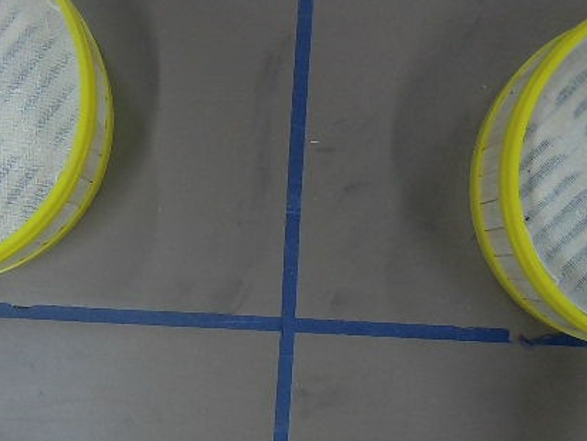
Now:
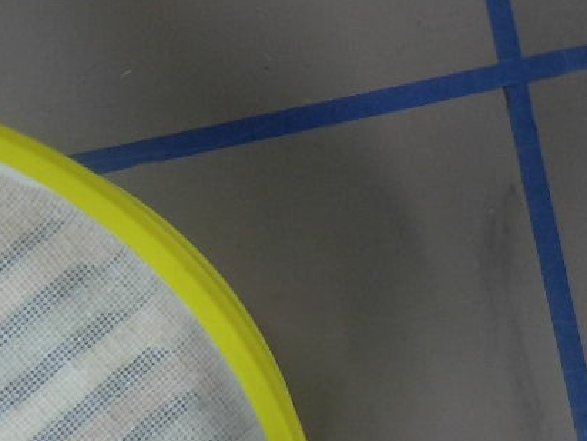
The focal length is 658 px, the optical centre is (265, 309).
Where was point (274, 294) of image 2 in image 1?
[131, 62]
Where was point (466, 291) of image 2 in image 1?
[245, 92]
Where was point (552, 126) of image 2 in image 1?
[322, 7]
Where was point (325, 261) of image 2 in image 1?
[166, 50]
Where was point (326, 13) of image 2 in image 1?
out of view
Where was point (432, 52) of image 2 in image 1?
out of view
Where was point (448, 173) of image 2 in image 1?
[253, 18]
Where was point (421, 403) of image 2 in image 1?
[201, 150]
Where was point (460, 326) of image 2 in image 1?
[236, 111]
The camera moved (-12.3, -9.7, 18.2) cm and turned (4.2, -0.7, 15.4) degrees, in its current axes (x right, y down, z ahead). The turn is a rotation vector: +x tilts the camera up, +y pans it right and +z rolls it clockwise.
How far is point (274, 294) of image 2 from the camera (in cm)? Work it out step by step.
Match in image 1: (131, 62)
Lens distortion: small
Corrected for the turn = (131, 62) rotated by (-4.2, 0.7, -15.4) degrees = (89, 158)
Disparity in x = 89 - 274 = -185 px
Pixels from centre = 89 - 265 = -176 px
Depth = (focal length * move right - pixels from centre * move ahead) / disparity = (658 * (-12.3) - (-176) * 18.2) / (-185) = (-8093.4 - (-3203.2)) / (-185) = -4890.2 / (-185) = 26.4 cm
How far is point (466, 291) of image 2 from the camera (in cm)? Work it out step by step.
Match in image 1: (245, 92)
Lens distortion: small
Corrected for the turn = (245, 92) rotated by (-4.2, 0.7, -15.4) degrees = (204, 156)
Disparity in x = 204 - 466 = -262 px
Pixels from centre = 204 - 265 = -61 px
Depth = (focal length * move right - pixels from centre * move ahead) / disparity = (658 * (-12.3) - (-61) * 18.2) / (-262) = (-8093.4 - (-1110.2)) / (-262) = -6983.2 / (-262) = 26.7 cm
